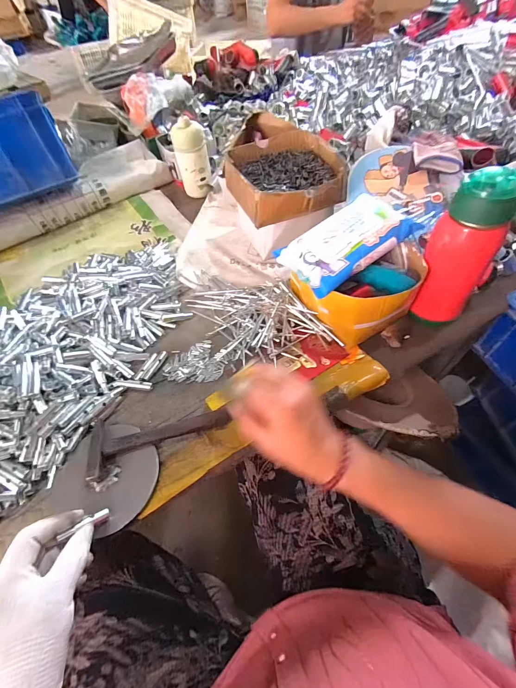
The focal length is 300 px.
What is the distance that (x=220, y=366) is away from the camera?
458 millimetres

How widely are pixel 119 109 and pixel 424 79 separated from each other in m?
0.81

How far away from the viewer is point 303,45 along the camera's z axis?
1.36m

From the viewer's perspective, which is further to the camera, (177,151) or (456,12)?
(456,12)

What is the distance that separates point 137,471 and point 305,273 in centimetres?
33.0

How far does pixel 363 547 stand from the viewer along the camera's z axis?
0.43m

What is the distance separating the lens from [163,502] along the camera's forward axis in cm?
36.1

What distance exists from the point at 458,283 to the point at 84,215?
2.494 ft

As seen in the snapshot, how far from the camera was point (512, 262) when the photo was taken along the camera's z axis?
48.5 centimetres

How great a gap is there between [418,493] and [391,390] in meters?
0.38

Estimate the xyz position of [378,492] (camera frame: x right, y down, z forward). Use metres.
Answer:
(0.130, 0.161, 0.327)

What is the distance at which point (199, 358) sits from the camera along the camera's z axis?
0.47 metres

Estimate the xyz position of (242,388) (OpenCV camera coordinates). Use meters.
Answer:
(-0.016, 0.047, 0.320)

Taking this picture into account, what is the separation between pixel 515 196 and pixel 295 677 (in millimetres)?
517

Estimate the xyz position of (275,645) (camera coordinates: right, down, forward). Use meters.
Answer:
(0.021, 0.354, 0.356)

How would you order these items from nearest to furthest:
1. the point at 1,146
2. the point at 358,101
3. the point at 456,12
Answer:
the point at 1,146, the point at 358,101, the point at 456,12

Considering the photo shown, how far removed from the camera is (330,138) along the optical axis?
672 millimetres

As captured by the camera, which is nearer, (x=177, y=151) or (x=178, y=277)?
(x=178, y=277)

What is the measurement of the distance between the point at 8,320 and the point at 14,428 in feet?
0.66

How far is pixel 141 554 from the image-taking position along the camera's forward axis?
479 mm

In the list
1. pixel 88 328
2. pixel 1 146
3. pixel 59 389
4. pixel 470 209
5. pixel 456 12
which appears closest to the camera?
pixel 470 209

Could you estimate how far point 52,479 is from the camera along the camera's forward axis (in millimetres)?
378

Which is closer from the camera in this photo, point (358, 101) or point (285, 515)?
point (285, 515)
